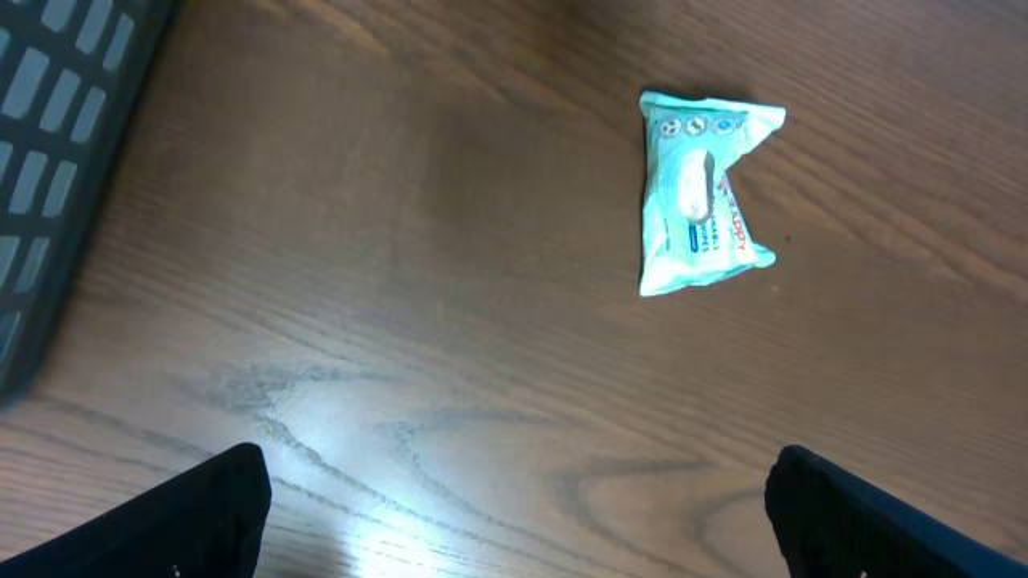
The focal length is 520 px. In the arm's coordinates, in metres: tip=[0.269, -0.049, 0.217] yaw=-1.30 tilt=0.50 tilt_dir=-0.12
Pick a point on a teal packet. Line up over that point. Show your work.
Teal packet: pixel (701, 249)
Where the gripper would land: (438, 344)
Error right in the image ≈ 0.165 m
Error up in the image ≈ 0.062 m
Image right, in the arm's axes = (cos(yaw), sin(yaw)) = (cos(-1.30), sin(-1.30)) = (0.267, -0.964)
Image up, in the arm's axes = (-sin(yaw), cos(yaw)) = (0.964, 0.267)
Move = error right · image right + error up · image up = 0.165 · (0.267, -0.964) + 0.062 · (0.964, 0.267) = (0.104, -0.143) m
Goal = tip + move = (0.269, -0.049) + (0.104, -0.143) = (0.373, -0.192) m
Length of the move = √(0.104² + (-0.143)²) = 0.177 m
Already lined up (within 0.02 m)? 0.177 ≥ 0.02, so no
